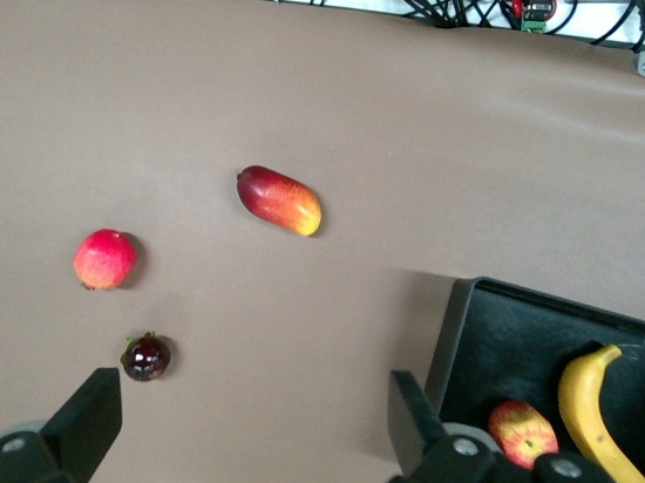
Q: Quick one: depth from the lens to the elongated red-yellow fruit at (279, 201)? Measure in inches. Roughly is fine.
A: 22 in
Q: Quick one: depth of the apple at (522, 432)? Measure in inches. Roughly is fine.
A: 20 in
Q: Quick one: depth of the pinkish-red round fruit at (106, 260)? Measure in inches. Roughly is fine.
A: 23 in
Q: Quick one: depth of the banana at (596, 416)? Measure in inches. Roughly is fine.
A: 21 in
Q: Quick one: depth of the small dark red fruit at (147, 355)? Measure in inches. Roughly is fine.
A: 23 in
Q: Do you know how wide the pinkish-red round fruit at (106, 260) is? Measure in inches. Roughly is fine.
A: 3 in
